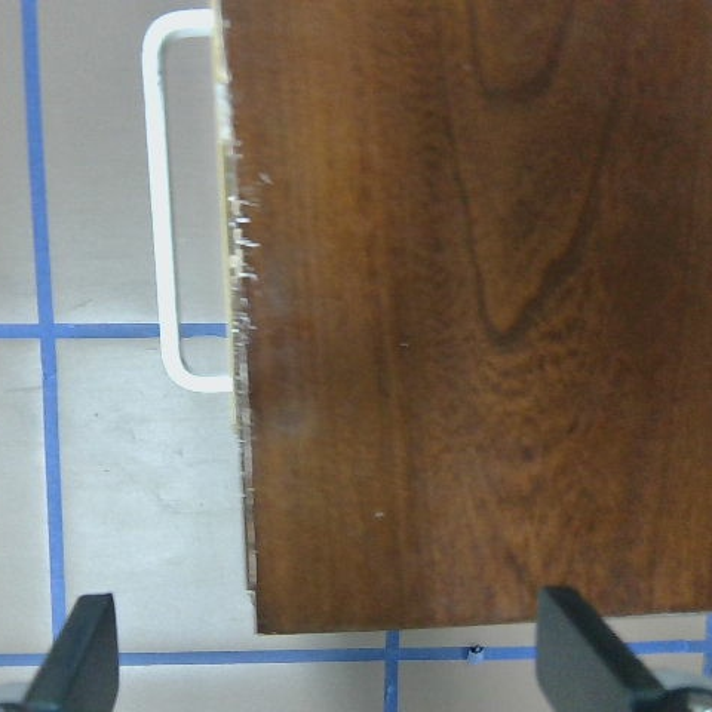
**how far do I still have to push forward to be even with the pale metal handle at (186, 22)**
Roughly 15.8 centimetres

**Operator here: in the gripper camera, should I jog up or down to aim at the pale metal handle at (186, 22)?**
Up

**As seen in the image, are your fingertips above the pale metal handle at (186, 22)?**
No

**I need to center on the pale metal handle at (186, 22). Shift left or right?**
Left

